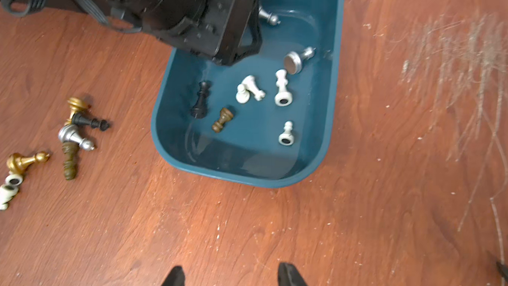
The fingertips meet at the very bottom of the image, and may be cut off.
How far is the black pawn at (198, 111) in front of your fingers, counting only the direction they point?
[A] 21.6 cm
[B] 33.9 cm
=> [A] 21.6 cm
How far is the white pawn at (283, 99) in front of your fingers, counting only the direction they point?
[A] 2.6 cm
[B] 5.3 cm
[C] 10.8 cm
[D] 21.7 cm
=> [D] 21.7 cm
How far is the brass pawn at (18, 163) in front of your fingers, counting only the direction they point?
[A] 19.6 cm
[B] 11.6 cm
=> [A] 19.6 cm
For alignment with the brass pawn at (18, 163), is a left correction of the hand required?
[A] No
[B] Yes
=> [B] Yes
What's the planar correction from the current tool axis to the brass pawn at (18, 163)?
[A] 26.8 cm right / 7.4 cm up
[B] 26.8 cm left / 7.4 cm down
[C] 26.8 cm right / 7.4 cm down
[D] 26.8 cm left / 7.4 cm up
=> [B] 26.8 cm left / 7.4 cm down
